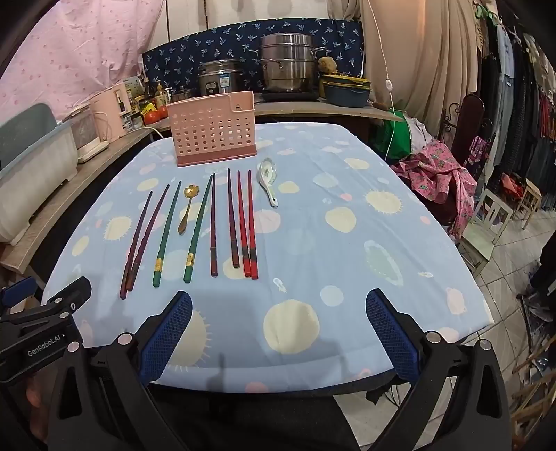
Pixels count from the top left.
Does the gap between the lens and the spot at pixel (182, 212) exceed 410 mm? no
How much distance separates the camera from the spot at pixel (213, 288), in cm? I'd say 21.8 cm.
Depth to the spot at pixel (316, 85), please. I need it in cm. 99.7 cm from the camera.
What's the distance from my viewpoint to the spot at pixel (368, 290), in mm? About 211 mm.
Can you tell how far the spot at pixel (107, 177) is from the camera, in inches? Somewhere near 18.8 in.
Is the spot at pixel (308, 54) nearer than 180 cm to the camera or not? yes
